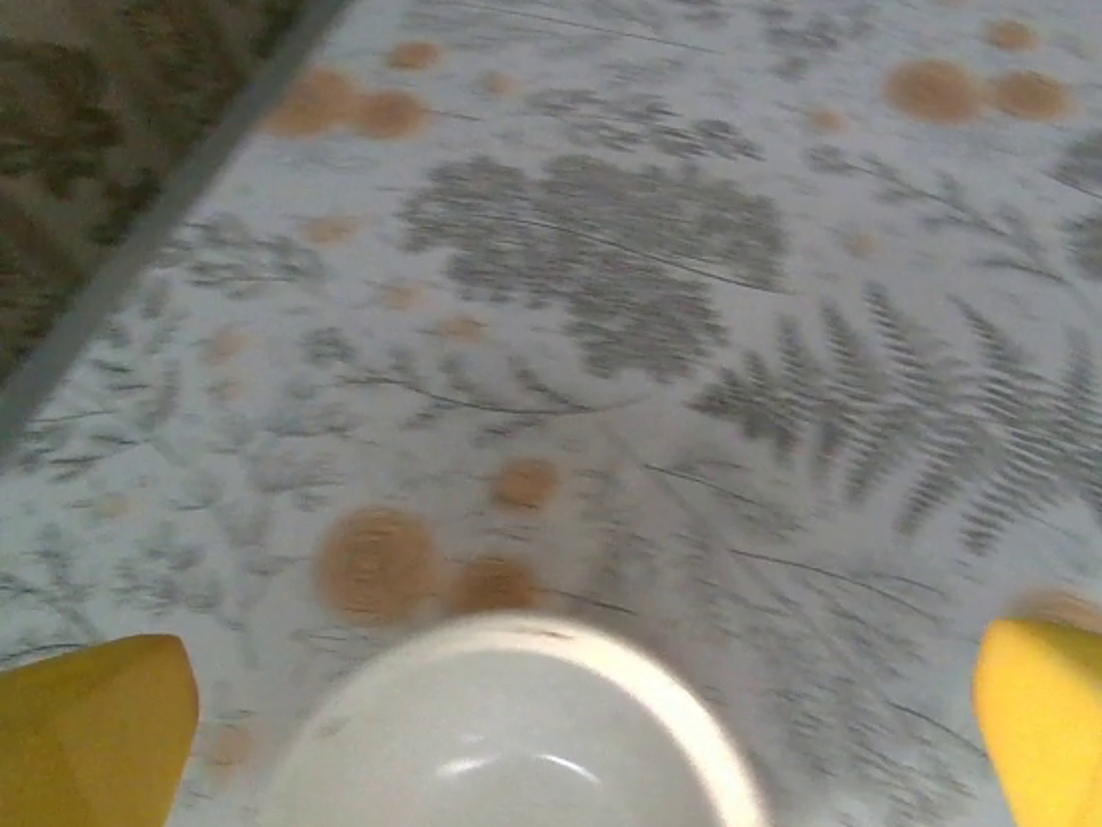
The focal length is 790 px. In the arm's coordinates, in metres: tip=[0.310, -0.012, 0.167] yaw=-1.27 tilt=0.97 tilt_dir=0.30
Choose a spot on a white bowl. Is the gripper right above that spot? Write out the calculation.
White bowl: pixel (522, 743)
Spot straight below the gripper: (583, 754)
Gap right in the image: about -0.017 m
Gap up in the image: about 0.004 m
Image right, in the arm's axes = (cos(yaw), sin(yaw)) = (cos(-1.27), sin(-1.27)) = (0.296, -0.955)
Image up, in the arm's axes = (-sin(yaw), cos(yaw)) = (0.955, 0.296)
Move = gap right * image right + gap up * image up = -0.017 * (0.296, -0.955) + 0.004 * (0.955, 0.296) = (-0.001, 0.017) m
Target = tip + move = (0.310, -0.012) + (-0.001, 0.017) = (0.309, 0.005) m
Length of the move = sqrt((-0.001)^2 + 0.017^2) = 0.017 m
Lined up (within 0.02 m)? 0.017 < 0.02, so yes
